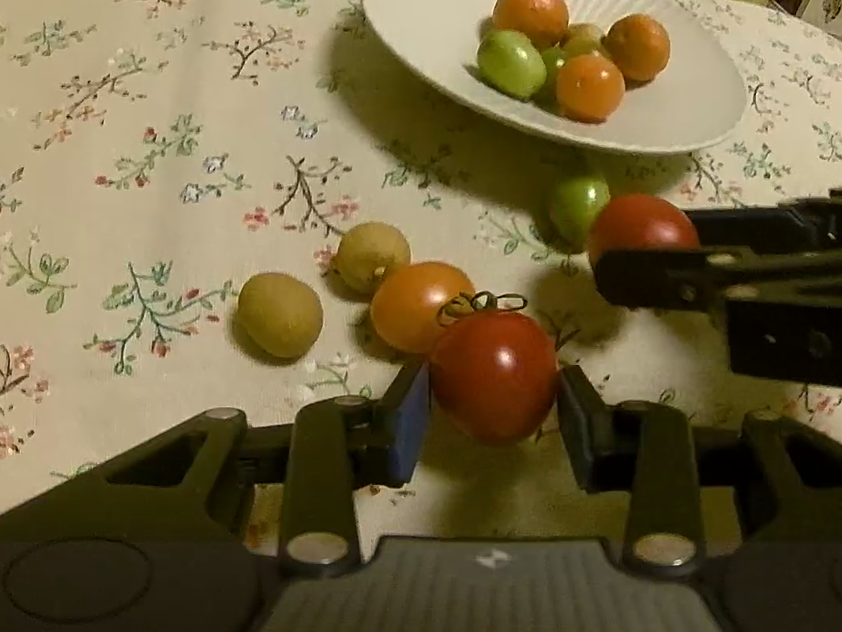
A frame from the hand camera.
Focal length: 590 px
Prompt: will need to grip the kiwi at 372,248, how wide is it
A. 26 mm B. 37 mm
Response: A.

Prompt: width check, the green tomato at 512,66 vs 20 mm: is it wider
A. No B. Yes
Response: B.

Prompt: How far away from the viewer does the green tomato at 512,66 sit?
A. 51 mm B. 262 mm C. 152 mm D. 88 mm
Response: B.

